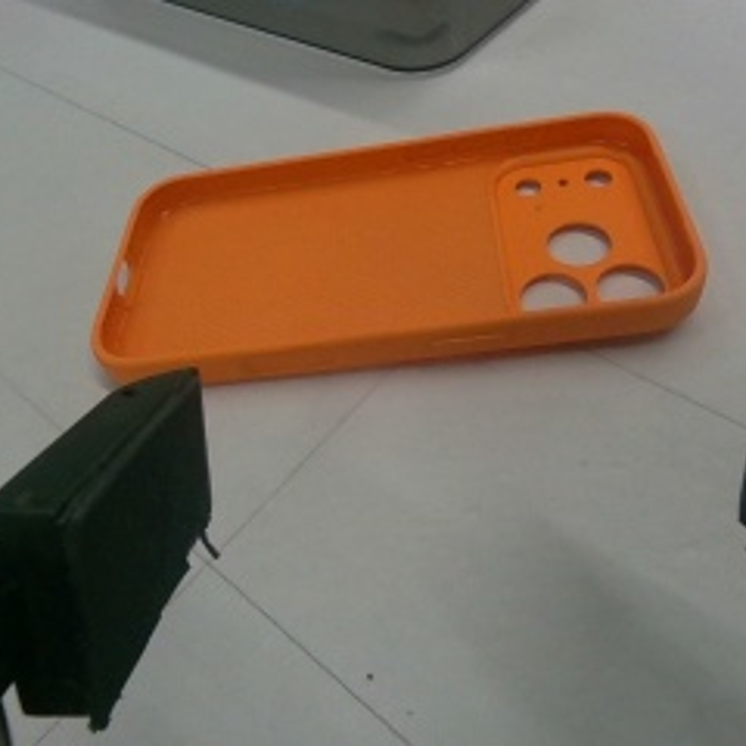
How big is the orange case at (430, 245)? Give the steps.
Actual size ≈ 15.5 cm
Endpoints: (105, 285), (689, 215)
Size in the image = √((689 - 105)² + (285 - 215)²) = 588 px
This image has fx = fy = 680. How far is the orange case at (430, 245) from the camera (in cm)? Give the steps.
Depth = focal length · actual size / size in the image = 680 · 15.5 / 588 = 17.9 cm
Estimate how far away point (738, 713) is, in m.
0.116
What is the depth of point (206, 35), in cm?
28.5
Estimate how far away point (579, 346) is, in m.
0.165
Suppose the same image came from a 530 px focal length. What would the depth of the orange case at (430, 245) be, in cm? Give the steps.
Depth = focal length · actual size / size in the image = 530 · 15.5 / 588 = 14.0 cm
